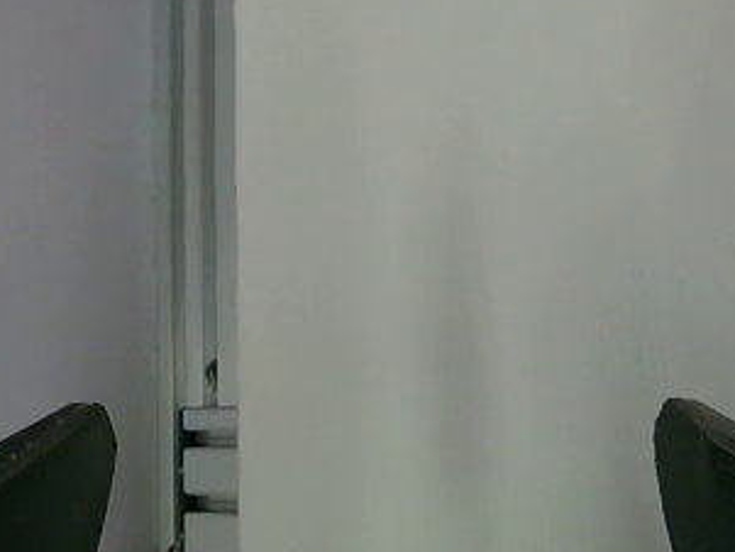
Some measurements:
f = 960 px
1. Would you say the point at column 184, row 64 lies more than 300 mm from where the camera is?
yes
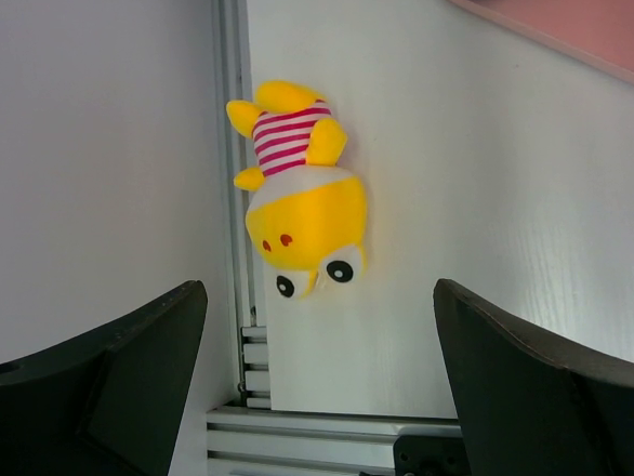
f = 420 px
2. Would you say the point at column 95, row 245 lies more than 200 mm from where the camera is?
yes
